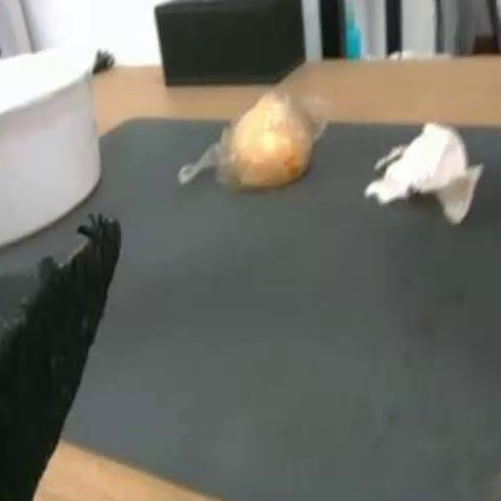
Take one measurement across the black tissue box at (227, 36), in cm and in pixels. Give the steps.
Physical size ≈ 22.5 cm
Edge pixels: (159, 42), (302, 31)
Size in pixels = √((302 - 159)² + (42 - 31)²) = 143 px
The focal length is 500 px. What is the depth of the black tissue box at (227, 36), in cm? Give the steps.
Distance = focal length × physical size / size in pixels = 500 × 22.5 / 143 = 78.7 cm
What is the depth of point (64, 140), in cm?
44.4
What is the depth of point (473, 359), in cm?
27.8
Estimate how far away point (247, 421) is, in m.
0.27
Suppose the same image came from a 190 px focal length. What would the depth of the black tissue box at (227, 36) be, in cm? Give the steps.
Distance = focal length × physical size / size in pixels = 190 × 22.5 / 143 = 29.9 cm
